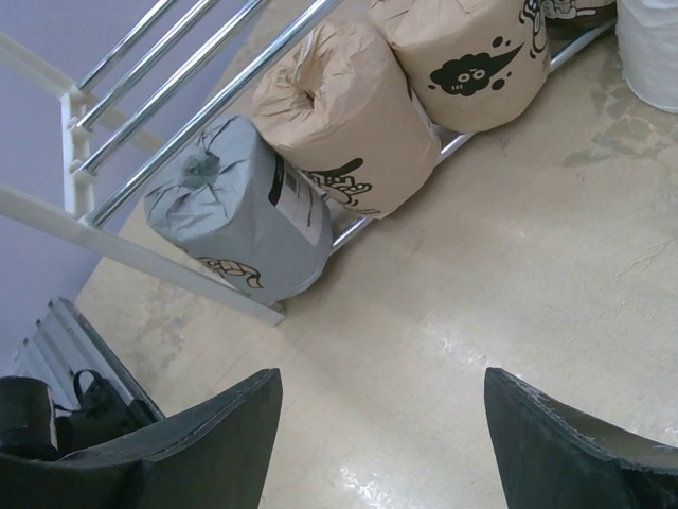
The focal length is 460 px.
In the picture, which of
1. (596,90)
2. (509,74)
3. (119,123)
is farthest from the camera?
(119,123)

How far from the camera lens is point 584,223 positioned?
31.2 centimetres

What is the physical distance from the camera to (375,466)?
1.088ft

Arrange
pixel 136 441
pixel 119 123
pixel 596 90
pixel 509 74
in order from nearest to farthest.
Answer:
pixel 136 441 < pixel 509 74 < pixel 596 90 < pixel 119 123

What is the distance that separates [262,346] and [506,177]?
0.876 ft

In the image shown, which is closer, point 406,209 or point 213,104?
point 213,104

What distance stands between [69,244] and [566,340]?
642 mm

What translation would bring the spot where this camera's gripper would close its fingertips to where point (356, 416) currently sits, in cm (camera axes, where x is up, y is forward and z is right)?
(-8.8, 21.1, 0.1)

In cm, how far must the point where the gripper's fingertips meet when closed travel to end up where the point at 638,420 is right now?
20.2

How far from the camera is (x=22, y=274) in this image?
0.641 metres

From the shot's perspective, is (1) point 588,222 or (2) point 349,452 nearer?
(1) point 588,222

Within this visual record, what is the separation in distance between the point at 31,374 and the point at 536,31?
693mm

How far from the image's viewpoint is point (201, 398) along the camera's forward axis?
1.501 feet

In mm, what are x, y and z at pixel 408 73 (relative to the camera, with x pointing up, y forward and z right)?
(124, 314, 48)

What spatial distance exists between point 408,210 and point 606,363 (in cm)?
20.2

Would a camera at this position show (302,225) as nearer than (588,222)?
No

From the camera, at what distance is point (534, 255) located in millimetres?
325

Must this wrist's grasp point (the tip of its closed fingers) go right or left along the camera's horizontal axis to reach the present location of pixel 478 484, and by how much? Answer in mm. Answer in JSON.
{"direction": "right", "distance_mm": 77}

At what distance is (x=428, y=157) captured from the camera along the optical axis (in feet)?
1.161

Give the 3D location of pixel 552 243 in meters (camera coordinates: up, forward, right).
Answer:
(0.008, 0.320, 0.155)

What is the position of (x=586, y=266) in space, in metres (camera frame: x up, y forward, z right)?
(-0.008, 0.301, 0.171)

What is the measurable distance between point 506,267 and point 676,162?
135mm

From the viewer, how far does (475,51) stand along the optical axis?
0.287 meters

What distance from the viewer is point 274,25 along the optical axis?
664 millimetres

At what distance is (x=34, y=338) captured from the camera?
2.177 feet

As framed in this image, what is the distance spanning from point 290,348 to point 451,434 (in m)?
0.168

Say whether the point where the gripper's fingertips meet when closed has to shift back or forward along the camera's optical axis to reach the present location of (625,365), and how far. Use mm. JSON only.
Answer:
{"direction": "forward", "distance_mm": 119}
